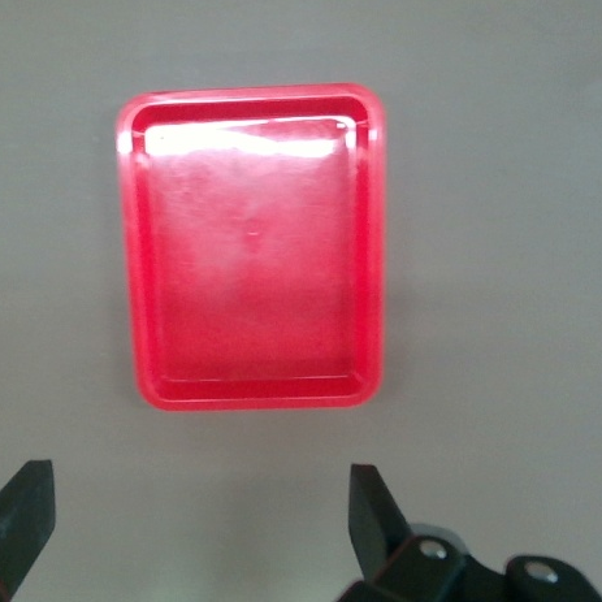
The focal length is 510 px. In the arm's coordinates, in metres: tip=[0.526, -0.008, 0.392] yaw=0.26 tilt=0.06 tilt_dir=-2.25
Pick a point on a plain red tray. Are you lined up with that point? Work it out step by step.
Plain red tray: pixel (252, 186)
Where the gripper would land: (243, 292)
Error right in the image ≈ 0.012 m
Error up in the image ≈ 0.114 m
Image right, in the arm's axes = (cos(yaw), sin(yaw)) = (cos(0.26), sin(0.26)) = (0.966, 0.257)
Image up, in the arm's axes = (-sin(yaw), cos(yaw)) = (-0.257, 0.966)
Move = error right * image right + error up * image up = 0.012 * (0.966, 0.257) + 0.114 * (-0.257, 0.966) = (-0.018, 0.113) m
Target = tip + move = (0.526, -0.008) + (-0.018, 0.113) = (0.508, 0.105) m
Distance to move = sqrt((-0.018)^2 + 0.113^2) = 0.114 m
Lined up (within 0.02 m)? 0.114 >= 0.02, so no
